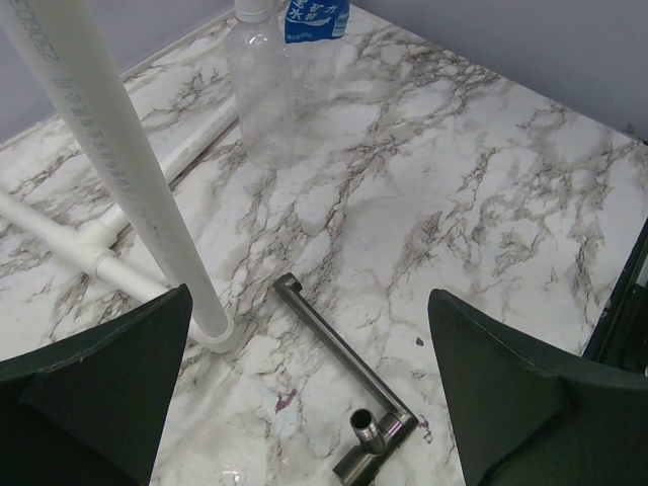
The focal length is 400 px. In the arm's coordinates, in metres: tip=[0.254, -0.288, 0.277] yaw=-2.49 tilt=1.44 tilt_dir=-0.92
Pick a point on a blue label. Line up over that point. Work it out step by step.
Blue label: pixel (311, 19)
Spot straight below the gripper: (310, 418)
Offset right in the picture ~ -0.008 m
Offset up in the picture ~ 0.392 m
Picture right, in the arm's axes = (cos(yaw), sin(yaw)) = (cos(-2.49), sin(-2.49)) = (-0.795, -0.606)
Picture up, in the arm's axes = (-sin(yaw), cos(yaw)) = (0.606, -0.795)
Move = offset right * picture right + offset up * picture up = -0.008 * (-0.795, -0.606) + 0.392 * (0.606, -0.795) = (0.244, -0.307) m
Goal = tip + move = (0.254, -0.288) + (0.244, -0.307) = (0.498, -0.595) m
Distance to move = sqrt(0.244**2 + (-0.307)**2) = 0.392 m
Lined up before the move (within 0.02 m)? 0.392 >= 0.02, so no
